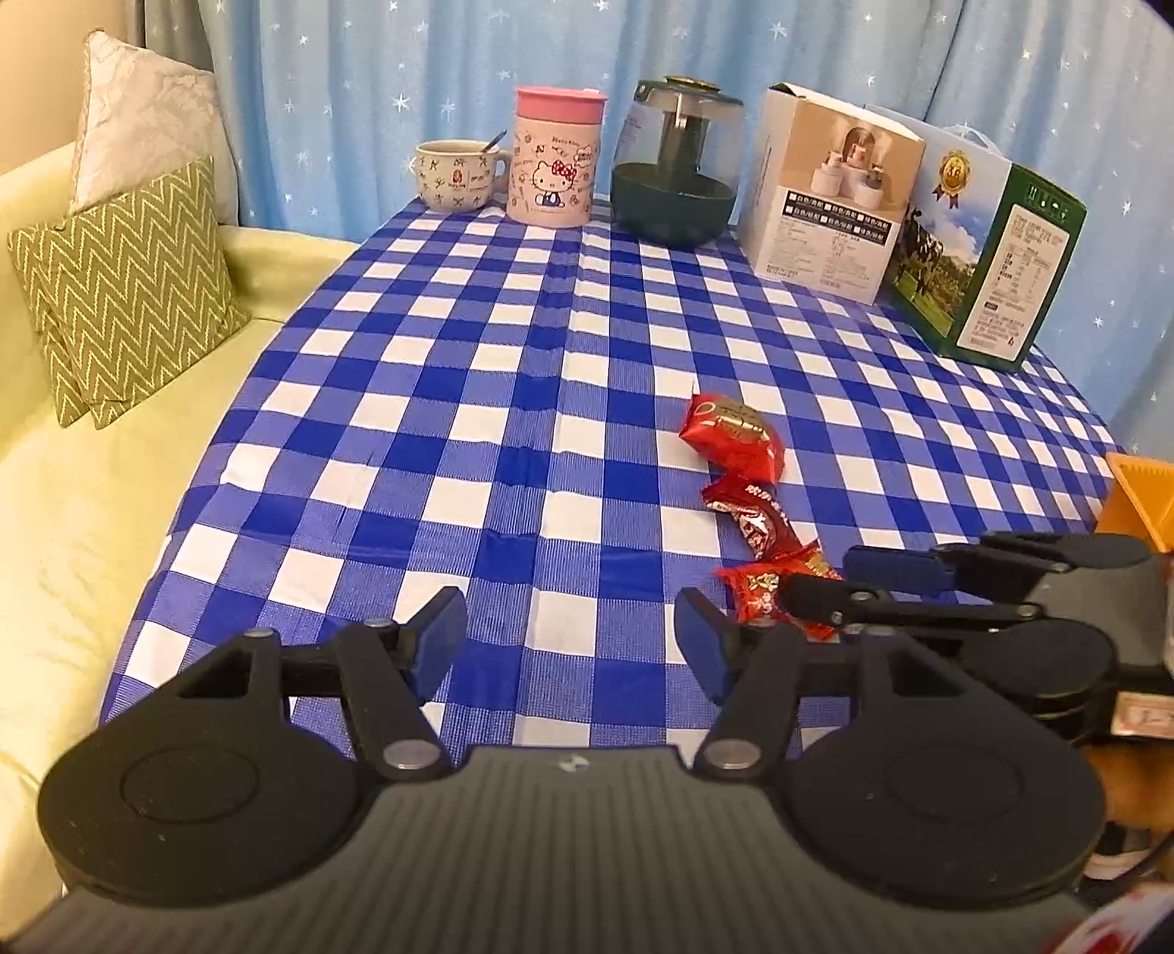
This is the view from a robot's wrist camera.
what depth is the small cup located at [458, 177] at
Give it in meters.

0.472 meters.

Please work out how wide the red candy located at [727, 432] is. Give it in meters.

0.034 meters.

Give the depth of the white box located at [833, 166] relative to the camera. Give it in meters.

0.391 meters.

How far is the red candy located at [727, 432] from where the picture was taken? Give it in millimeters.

261 millimeters.

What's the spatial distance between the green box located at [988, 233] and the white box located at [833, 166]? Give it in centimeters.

15.0 centimeters.

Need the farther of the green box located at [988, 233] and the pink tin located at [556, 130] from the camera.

The pink tin.

